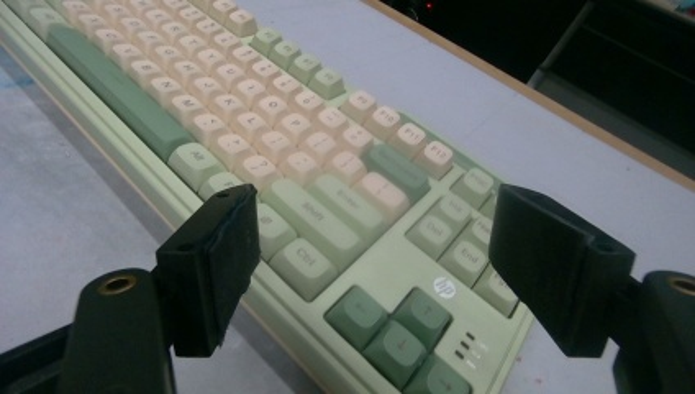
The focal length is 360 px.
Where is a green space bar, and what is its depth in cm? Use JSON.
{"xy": [158, 128], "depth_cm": 16.9}
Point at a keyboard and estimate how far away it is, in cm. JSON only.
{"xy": [213, 109], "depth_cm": 19.2}
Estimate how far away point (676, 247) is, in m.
0.275
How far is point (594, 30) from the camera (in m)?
1.316
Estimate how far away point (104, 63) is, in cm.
19.1
